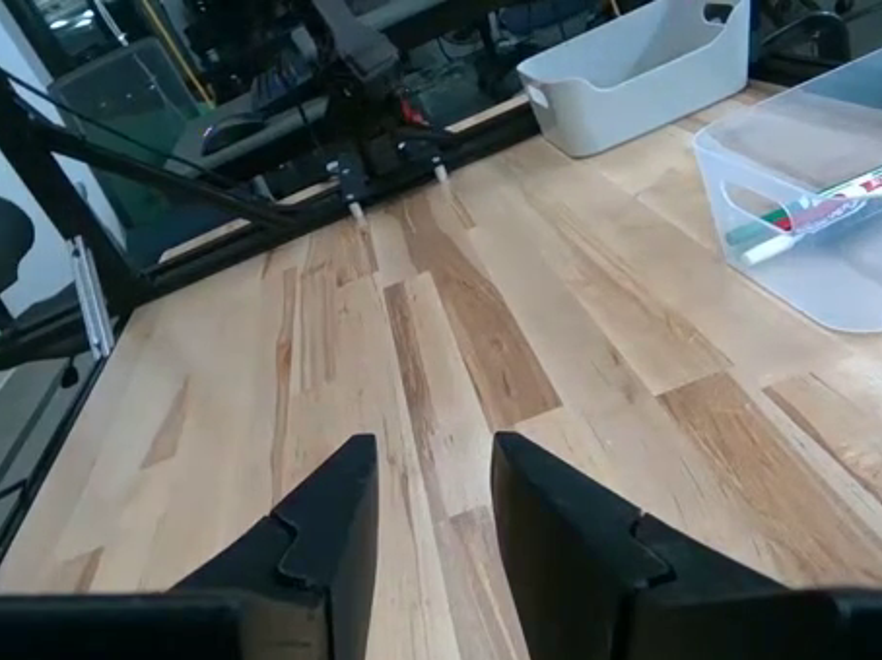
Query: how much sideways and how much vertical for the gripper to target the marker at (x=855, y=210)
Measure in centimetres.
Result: 27.1 centimetres right, 0.3 centimetres up
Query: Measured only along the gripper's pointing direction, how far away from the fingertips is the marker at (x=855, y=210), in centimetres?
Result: about 28.2 centimetres
